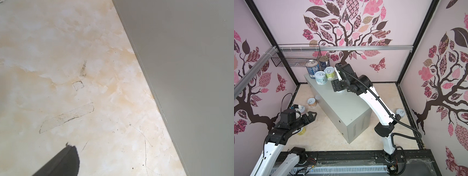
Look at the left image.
Question: Estimate the camera's range to the floor seen at (x=39, y=56).
Answer: 27.3 cm

Question: How much further from the lens than point (x=226, y=39) is point (x=62, y=99)?
Answer: 13.4 cm

Question: how far past point (x=178, y=46) is point (x=157, y=45), depth-wise
Answer: 3.8 cm

Question: What is the distance between the floor seen at (x=39, y=56) and point (x=226, y=39), measured point to point?
Answer: 23.8 cm

Question: Need depth of point (x=26, y=159) from the camera.
Answer: 26.5 cm

Question: At what distance from the camera does point (x=165, y=77) appear?
Answer: 26.0 cm

Question: Please report the distance between the lens and point (x=37, y=92).
Answer: 27.1 cm

Question: how far apart point (x=37, y=92) and point (x=165, y=77)
Answer: 17.1 cm

